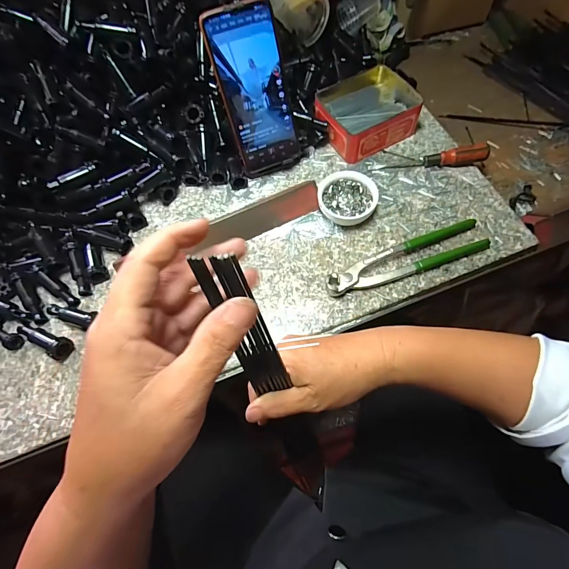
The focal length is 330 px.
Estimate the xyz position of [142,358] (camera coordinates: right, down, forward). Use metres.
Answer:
(-0.064, 0.033, 0.154)

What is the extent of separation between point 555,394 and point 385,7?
2.282ft

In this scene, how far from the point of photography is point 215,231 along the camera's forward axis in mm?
410

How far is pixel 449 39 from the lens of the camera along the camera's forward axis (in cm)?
61.9

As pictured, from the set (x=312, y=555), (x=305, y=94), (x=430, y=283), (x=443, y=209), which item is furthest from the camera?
(x=305, y=94)

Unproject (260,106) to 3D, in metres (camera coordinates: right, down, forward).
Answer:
(-0.028, -0.214, 0.406)

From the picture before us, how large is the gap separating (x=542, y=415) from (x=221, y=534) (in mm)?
387

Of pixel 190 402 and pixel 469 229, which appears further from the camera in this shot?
pixel 469 229

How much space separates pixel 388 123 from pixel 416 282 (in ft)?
0.73

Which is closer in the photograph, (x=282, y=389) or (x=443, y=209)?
(x=282, y=389)

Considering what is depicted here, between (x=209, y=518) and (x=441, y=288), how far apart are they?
1.330ft

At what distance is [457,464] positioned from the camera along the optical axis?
42.3 cm

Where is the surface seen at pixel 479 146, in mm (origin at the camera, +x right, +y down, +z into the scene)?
(255, -180, 428)

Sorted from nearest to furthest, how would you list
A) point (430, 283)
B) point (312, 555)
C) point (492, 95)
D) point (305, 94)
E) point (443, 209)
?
point (312, 555) < point (430, 283) < point (443, 209) < point (305, 94) < point (492, 95)

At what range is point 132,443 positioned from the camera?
14.3cm

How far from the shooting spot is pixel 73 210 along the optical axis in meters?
0.45

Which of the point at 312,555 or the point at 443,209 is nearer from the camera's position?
the point at 312,555

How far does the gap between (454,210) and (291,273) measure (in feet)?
0.74

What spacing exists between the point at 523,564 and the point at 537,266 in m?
0.68

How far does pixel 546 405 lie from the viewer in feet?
0.81

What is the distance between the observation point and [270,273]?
15.85 inches

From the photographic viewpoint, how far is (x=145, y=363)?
15.5 centimetres

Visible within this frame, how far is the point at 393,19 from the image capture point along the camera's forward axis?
608 millimetres
